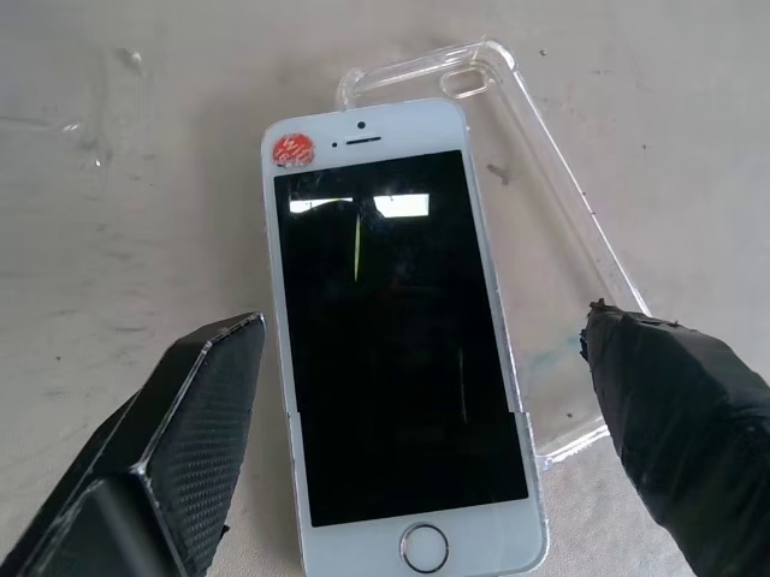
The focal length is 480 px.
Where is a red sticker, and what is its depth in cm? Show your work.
Position in the image: (292, 150)
Edge pixels: (273, 150), (313, 150)
Size in pixels = 313 − 273 = 40 px
Physical size ≈ 1.1 cm
Depth = focal length × physical size ÷ size in pixels = 480 × 1.1 ÷ 40 = 13.2 cm
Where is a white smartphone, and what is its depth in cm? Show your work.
Position in the image: (413, 457)
Edge pixels: (280, 357), (505, 332)
Size in pixels = √((505 − 280)² + (357 − 332)²) = 226 px
Physical size ≈ 5.4 cm
Depth = focal length × physical size ÷ size in pixels = 480 × 5.4 ÷ 226 = 11.5 cm
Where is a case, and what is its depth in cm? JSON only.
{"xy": [557, 263], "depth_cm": 14.3}
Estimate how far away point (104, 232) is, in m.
0.129
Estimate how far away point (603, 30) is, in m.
0.172
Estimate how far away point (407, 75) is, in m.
0.155
